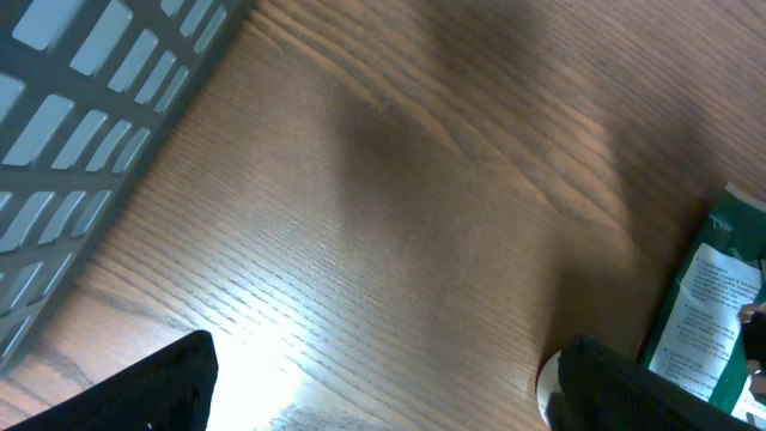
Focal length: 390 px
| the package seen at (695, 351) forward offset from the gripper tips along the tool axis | 12.6 centimeters |
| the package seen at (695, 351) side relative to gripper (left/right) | right |
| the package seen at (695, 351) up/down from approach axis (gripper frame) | 12.8 centimeters down |
